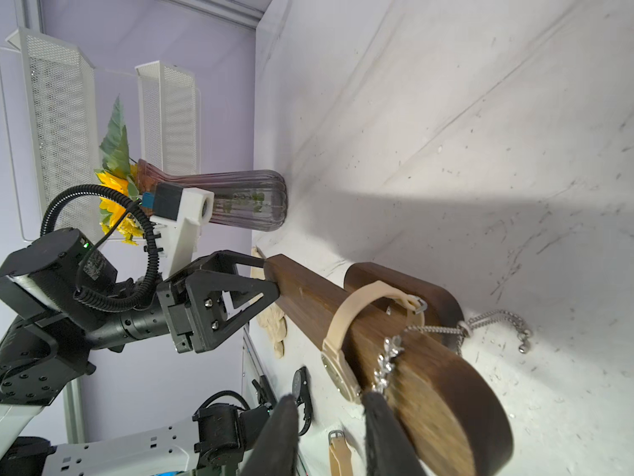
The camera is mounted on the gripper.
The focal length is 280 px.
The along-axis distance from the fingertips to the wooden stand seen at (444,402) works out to 0.9 cm.
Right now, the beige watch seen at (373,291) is 8.3 cm from the gripper tips.
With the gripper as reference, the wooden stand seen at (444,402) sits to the right.
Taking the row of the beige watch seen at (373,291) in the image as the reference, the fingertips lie below it.
